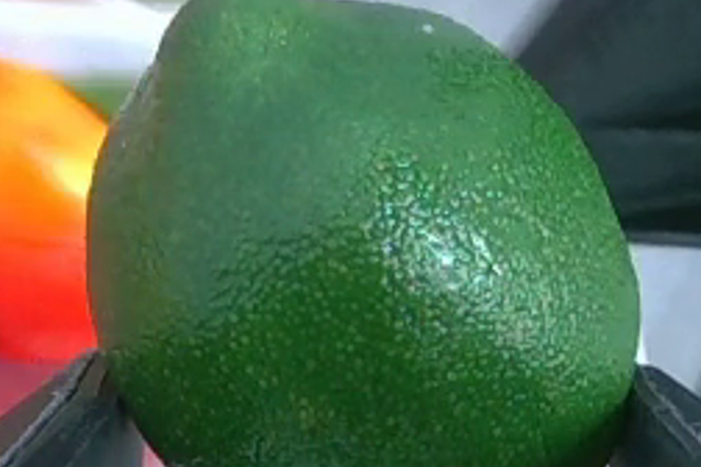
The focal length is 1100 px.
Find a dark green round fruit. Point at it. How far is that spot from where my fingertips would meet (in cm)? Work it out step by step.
Where the fingertips would meet: at (375, 376), depth ≈ 14.9 cm
Dark green round fruit: at (363, 290), depth ≈ 10.7 cm
Forward = object depth − fingertip depth = 10.7 − 14.9 = -4.2 cm
Right of the fingertips ≈ 0.0 cm
Down from the fingertips ≈ -1.4 cm
Total distance = √(forward² + right² + down²) = √((-4.2)² + 0.0² + (-1.4)²) = 4.4 cm
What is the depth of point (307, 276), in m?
0.107
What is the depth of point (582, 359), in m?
0.117
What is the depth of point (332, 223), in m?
0.107
